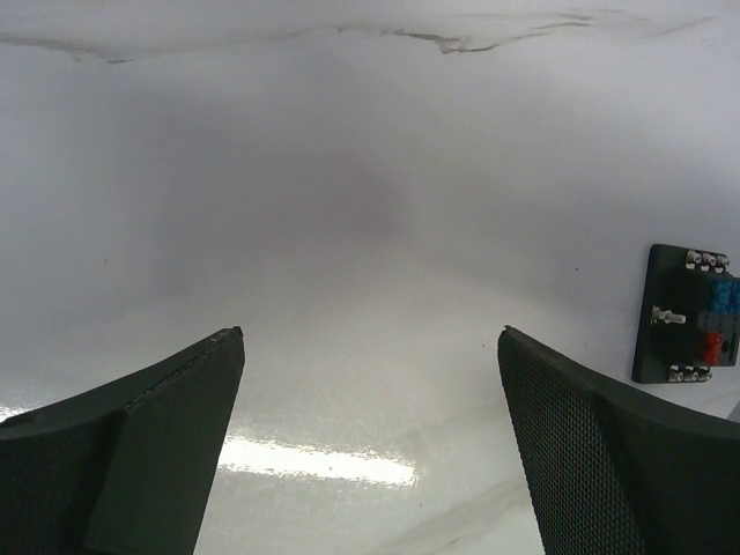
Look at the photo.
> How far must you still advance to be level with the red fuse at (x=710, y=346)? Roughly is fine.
5 centimetres along the approach axis.
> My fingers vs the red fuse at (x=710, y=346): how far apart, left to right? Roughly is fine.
Close to 20 centimetres to the right.
